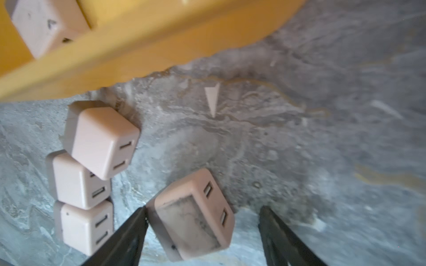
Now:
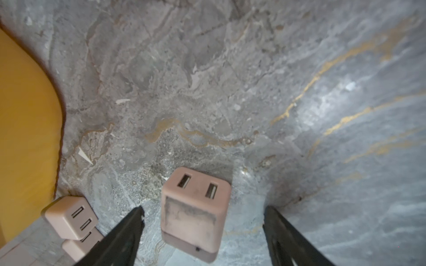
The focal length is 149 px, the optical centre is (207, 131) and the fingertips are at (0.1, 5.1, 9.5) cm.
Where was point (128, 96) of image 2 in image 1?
[406, 114]
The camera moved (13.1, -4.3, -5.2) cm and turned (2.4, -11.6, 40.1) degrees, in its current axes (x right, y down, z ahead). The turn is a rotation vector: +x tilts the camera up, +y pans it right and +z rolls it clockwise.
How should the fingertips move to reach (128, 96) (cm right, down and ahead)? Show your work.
In image 1: (406, 114)
Lens distortion: small
Corrected for the turn = (406, 114) rotated by (-2.4, 11.6, -40.1) degrees = (426, -60)
Disparity in x = 426 − 128 = 298 px
Pixels from centre = 426 − 207 = 219 px
Depth = (focal length × move right − pixels from centre × move ahead) / disparity = (149 × 13.1 − 219 × (-5.2)) / 298 = (1951.9 − (-1138.8)) / 298 = 3090.7 / 298 = 10.4 cm
Right of the camera = (x − centre x) × depth / focal length = (128 − 207) × 10.4 / 149 = -5.5 cm
Down from the camera = (y − centre y) × depth / focal length = (96 − 131) × 10.4 / 149 = -2.4 cm
From the fingertips = (right, down, depth) − fingertips = (-5.5, -2.4, 10.4) − (0.1, 5.1, 9.5) = (-5.6, -7.5, 0.9) cm
Between the fingers? no
